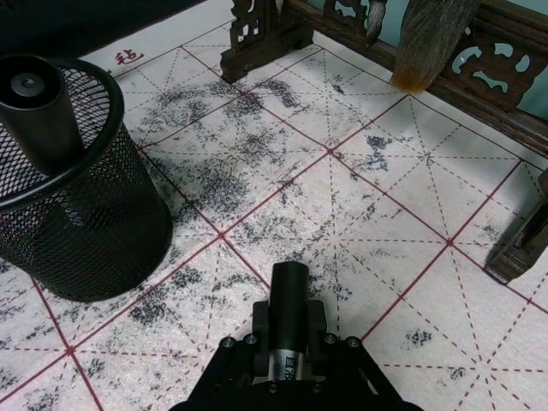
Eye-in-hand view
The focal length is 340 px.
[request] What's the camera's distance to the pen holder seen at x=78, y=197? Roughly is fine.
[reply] 14 cm.
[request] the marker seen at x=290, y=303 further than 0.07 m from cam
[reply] Yes.
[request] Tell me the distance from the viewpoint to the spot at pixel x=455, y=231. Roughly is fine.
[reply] 21 cm.
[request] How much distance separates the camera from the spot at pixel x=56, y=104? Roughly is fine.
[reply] 10 cm.
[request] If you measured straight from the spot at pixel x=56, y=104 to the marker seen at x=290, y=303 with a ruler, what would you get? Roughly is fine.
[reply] 12 cm.
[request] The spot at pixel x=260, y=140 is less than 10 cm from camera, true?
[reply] No.
